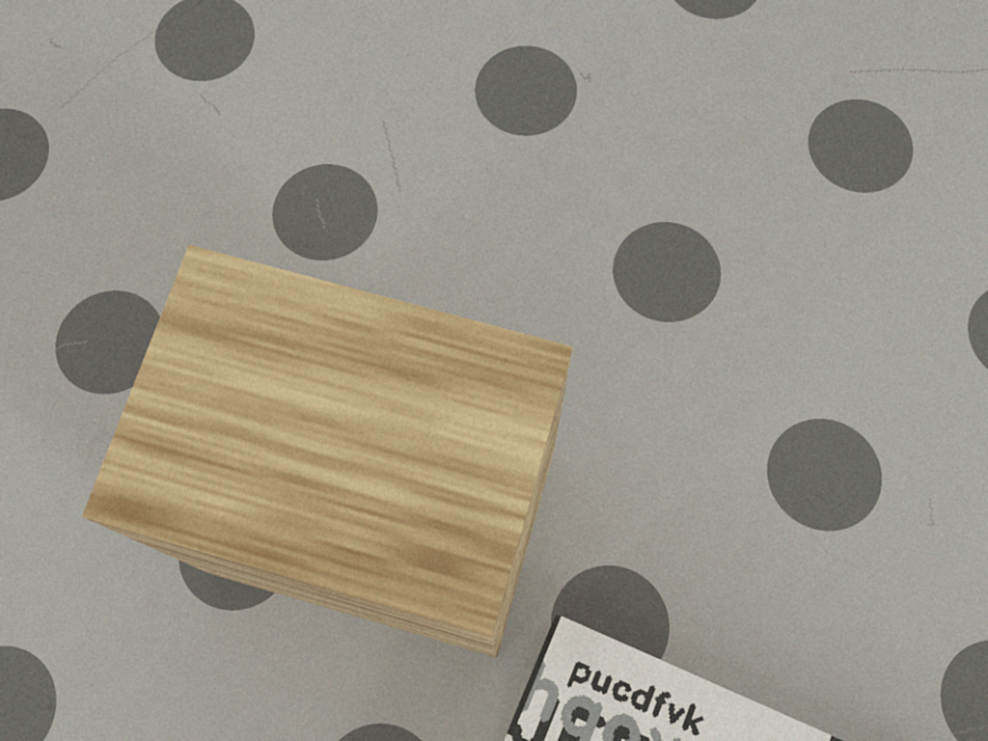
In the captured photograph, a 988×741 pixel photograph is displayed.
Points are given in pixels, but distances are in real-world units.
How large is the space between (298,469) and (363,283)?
0.09m

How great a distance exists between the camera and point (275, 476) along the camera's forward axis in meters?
0.16

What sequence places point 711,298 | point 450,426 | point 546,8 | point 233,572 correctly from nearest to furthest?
point 450,426 → point 233,572 → point 711,298 → point 546,8

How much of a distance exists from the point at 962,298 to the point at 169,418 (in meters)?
0.17

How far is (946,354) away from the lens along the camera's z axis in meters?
0.24

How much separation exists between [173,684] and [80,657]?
0.78 inches

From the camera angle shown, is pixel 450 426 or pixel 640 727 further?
pixel 640 727

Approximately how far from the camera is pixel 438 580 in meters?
0.16

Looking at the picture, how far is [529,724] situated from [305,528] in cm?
6.8

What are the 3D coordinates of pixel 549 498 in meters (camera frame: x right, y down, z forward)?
(0.012, 0.027, 0.230)

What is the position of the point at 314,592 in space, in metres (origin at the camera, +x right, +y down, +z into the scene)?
(-0.029, 0.036, 0.179)

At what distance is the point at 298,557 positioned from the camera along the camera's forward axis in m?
0.16

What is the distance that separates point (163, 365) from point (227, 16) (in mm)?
131

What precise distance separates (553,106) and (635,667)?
0.421 feet

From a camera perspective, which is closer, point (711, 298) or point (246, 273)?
point (246, 273)

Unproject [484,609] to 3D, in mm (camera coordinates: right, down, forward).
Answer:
(-1, 33, 154)

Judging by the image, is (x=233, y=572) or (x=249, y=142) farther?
(x=249, y=142)

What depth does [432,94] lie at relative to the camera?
10.15 inches

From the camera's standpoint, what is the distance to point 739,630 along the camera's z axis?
22.1 centimetres

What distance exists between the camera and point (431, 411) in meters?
0.16

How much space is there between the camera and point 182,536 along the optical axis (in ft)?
0.52

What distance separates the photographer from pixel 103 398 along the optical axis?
0.778 ft

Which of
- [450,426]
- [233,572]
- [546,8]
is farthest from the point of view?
[546,8]
